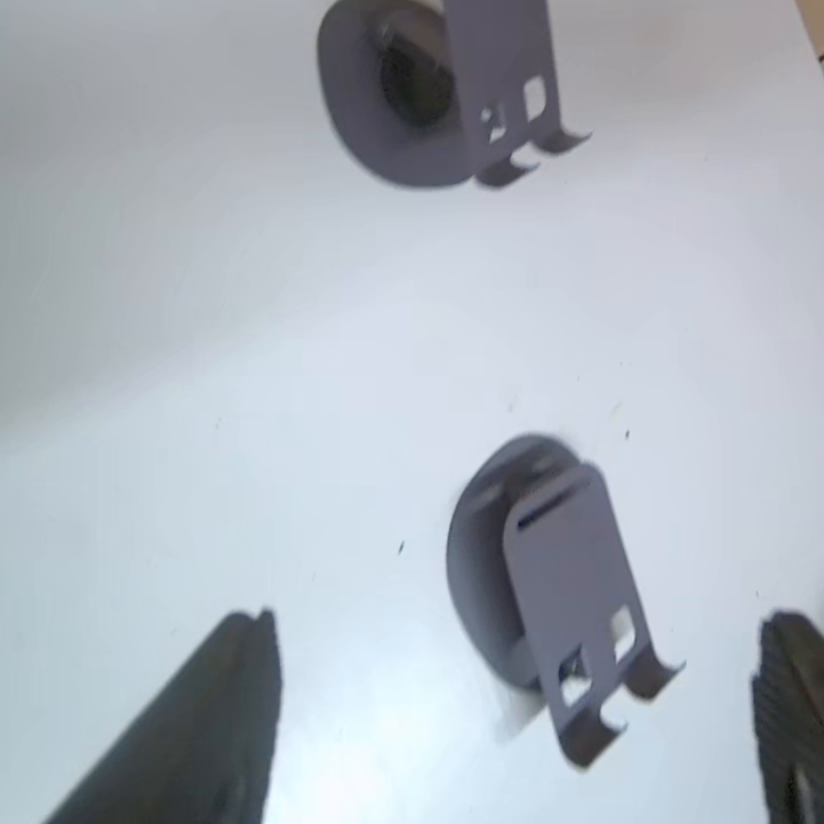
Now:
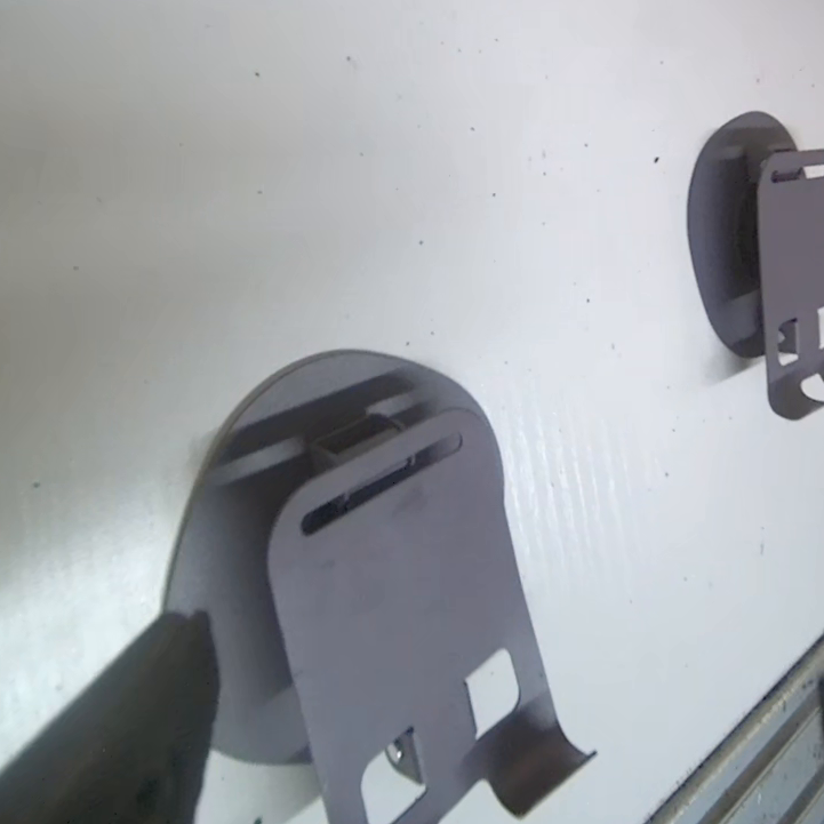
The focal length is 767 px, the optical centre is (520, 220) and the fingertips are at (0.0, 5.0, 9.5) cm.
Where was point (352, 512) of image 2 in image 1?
out of view
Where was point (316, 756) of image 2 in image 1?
out of view
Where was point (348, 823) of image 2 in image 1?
out of view
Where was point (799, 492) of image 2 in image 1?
[632, 814]
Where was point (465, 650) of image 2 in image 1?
out of view
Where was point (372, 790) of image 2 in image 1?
out of view
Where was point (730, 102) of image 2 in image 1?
[484, 443]
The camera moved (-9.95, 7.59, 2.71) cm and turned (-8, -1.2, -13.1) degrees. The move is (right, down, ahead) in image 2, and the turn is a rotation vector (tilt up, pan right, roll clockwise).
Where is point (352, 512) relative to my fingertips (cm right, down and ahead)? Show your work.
In image 1: out of view, so can't triangulate
Depth ≈ 15.8 cm
Right of the camera ≈ -3.5 cm
Down from the camera ≈ 5.6 cm
Offset = (right, down, depth) - fingertips = (-3.5, 5.6, 15.8) - (0.0, 5.0, 9.5) = (-3.5, 0.6, 6.3) cm
Between the fingers? no
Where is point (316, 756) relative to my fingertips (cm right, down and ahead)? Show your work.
In image 1: out of view, so can't triangulate
Depth ≈ 14.6 cm
Right of the camera ≈ -3.9 cm
Down from the camera ≈ 9.6 cm
Offset = (right, down, depth) - fingertips = (-3.9, 9.6, 14.6) - (0.0, 5.0, 9.5) = (-3.9, 4.6, 5.1) cm
Between the fingers? no
